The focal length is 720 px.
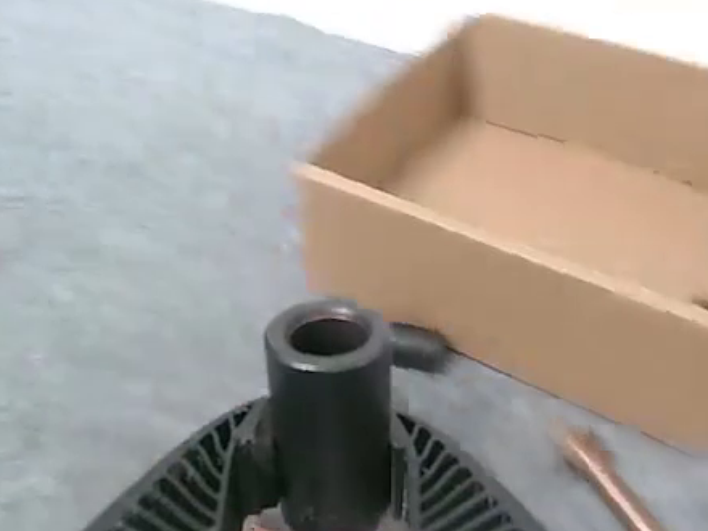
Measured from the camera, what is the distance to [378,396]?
0.12 metres

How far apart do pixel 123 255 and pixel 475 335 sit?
177 millimetres

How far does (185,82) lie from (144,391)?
9.71 inches

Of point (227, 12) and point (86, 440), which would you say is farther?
point (227, 12)

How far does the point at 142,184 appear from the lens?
402 mm

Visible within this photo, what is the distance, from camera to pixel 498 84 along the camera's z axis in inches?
17.33

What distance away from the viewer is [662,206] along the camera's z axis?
0.40m

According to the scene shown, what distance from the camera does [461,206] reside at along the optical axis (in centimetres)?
39.2

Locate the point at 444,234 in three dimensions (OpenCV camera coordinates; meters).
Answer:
(0.036, -0.012, 0.283)

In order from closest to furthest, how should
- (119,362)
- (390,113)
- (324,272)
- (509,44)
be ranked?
(119,362), (324,272), (390,113), (509,44)

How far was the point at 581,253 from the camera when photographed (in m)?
0.37

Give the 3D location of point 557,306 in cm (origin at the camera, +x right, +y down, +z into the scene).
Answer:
(7.8, 1.6, 27.5)

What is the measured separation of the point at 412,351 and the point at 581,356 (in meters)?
0.07

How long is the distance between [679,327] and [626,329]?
0.02 metres

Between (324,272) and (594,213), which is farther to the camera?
(594,213)

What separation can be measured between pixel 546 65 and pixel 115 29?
0.31 meters

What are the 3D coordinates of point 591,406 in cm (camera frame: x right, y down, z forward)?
(9.9, 5.9, 29.9)

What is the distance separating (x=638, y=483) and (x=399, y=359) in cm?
10.6

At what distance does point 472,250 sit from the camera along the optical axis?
281 mm

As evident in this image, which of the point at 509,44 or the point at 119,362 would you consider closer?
the point at 119,362

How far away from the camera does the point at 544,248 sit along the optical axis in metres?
0.37

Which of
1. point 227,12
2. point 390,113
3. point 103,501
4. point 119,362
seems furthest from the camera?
point 227,12

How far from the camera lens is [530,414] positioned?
29.8cm
